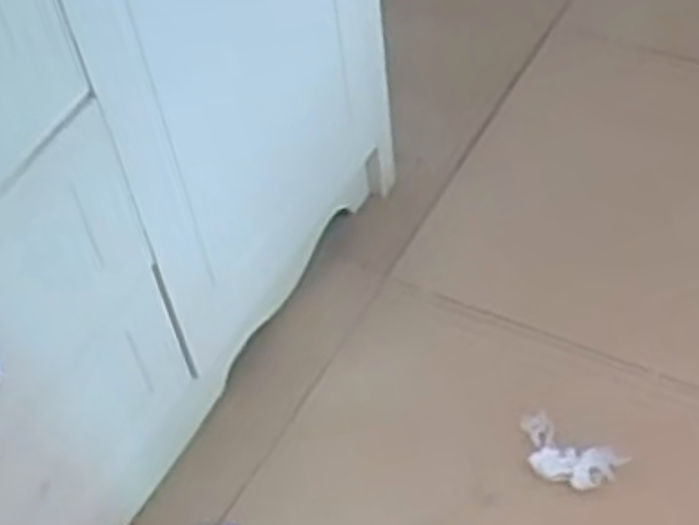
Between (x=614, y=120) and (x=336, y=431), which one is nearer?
(x=336, y=431)

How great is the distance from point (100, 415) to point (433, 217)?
61.2cm

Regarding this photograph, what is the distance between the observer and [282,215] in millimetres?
1473

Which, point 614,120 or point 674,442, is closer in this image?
point 674,442

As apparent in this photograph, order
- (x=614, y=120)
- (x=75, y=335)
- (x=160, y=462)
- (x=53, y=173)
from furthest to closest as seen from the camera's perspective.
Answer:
(x=614, y=120)
(x=160, y=462)
(x=75, y=335)
(x=53, y=173)

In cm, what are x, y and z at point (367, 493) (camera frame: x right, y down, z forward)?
(2.1, 27.3, 127.0)

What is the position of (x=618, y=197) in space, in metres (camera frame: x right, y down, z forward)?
(0.404, -0.098, 1.620)

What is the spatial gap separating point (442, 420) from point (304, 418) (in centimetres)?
17.0

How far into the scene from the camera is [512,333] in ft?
4.566

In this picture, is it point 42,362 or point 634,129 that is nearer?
point 42,362

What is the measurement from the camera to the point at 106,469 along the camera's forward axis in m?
1.155

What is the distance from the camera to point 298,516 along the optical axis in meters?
1.256

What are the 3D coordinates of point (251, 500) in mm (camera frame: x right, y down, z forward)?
(-117, 283, 1272)

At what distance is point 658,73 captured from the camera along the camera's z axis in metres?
1.651

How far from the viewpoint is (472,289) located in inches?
58.44

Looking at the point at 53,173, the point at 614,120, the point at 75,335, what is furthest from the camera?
the point at 614,120

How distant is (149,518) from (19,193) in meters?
0.499

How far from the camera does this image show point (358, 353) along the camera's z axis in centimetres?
136.7

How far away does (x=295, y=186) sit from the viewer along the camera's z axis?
4.747ft

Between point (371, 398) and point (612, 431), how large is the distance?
0.965 ft

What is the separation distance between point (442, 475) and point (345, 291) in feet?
0.935

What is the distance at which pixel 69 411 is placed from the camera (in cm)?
107.8

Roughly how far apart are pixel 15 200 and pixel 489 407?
0.648 meters
